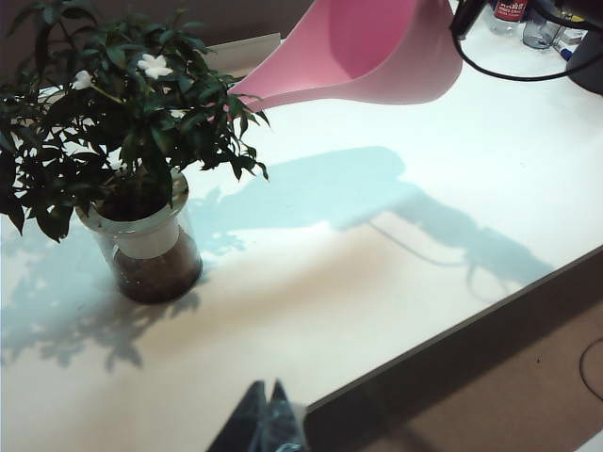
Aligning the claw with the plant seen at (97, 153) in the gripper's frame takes 16 centimeters to the left and 3 centimeters down.
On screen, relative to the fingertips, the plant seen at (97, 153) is higher.
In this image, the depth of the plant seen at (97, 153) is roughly 34 centimeters.
